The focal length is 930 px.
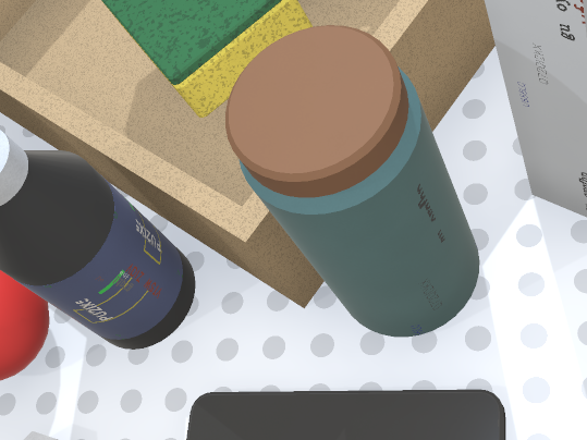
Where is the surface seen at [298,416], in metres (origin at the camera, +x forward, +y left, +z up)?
(0.409, -0.002, -0.086)

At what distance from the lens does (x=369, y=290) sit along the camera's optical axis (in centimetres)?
36.5

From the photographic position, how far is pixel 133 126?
524 millimetres

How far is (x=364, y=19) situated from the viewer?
50.3 cm

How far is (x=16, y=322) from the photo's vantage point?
442 millimetres

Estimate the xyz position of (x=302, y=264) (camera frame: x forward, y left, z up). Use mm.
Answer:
(420, -4, -20)

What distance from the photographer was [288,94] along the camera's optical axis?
12.20 inches

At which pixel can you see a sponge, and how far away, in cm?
[200,15], 44.9 cm

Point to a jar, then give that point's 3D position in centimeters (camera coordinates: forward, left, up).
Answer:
[355, 176], at (29.7, -2.0, 1.4)

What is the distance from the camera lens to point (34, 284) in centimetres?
39.3

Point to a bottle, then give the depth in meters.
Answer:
(71, 237), 0.377 meters

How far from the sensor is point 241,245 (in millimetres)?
394

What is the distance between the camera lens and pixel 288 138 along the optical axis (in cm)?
30.2

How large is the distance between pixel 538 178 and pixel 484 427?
111mm
